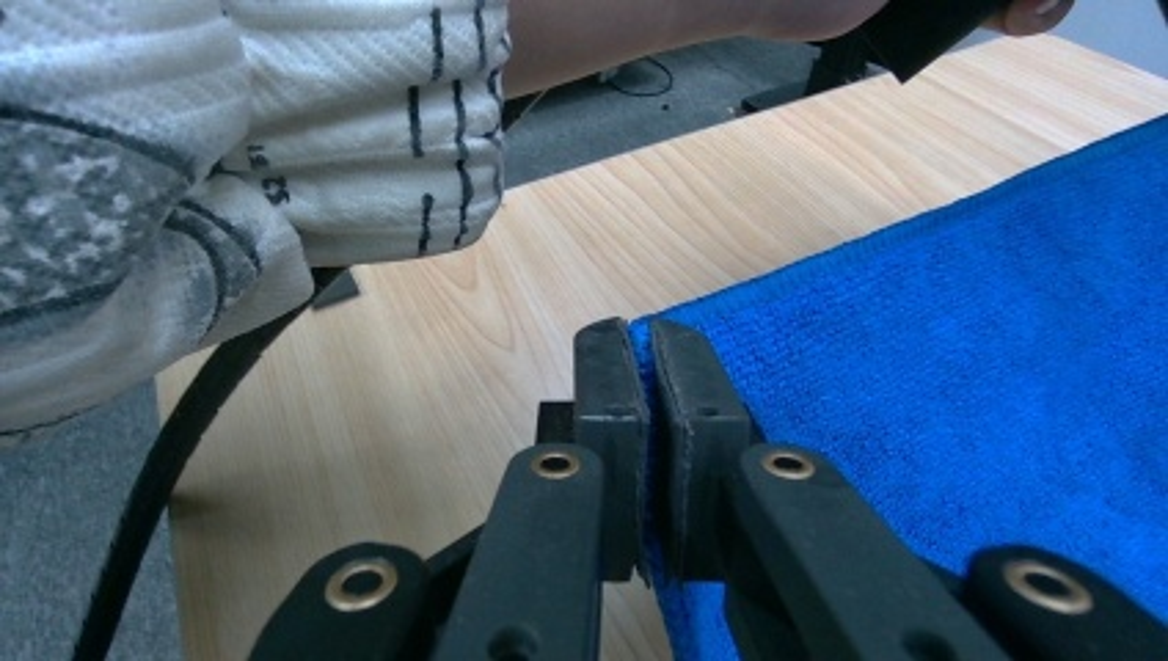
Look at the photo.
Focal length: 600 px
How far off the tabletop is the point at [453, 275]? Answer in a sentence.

It's 0.0 in up.

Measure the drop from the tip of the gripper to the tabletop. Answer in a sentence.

I'd estimate 3.9 in.

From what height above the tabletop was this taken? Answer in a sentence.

It's 7.5 in up.

